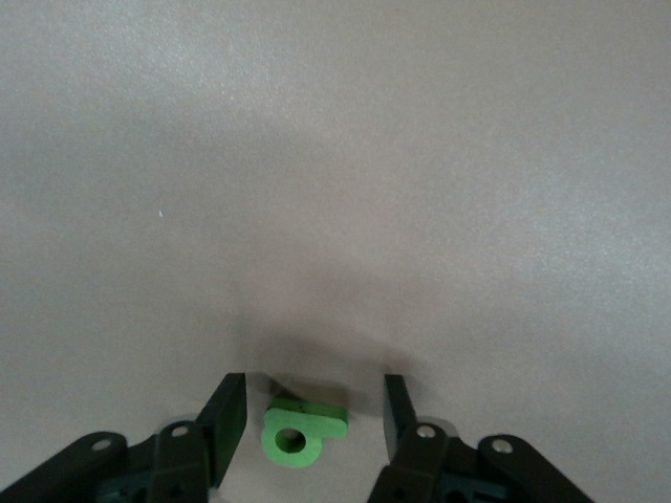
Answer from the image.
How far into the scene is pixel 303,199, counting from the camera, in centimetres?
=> roughly 14.9 cm
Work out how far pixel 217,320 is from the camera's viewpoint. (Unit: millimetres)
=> roughly 158 mm
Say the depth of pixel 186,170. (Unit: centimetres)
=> roughly 15.1 cm
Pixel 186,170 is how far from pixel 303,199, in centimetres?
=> roughly 4.5 cm
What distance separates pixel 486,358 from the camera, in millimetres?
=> roughly 152 mm
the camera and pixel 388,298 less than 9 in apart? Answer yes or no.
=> yes
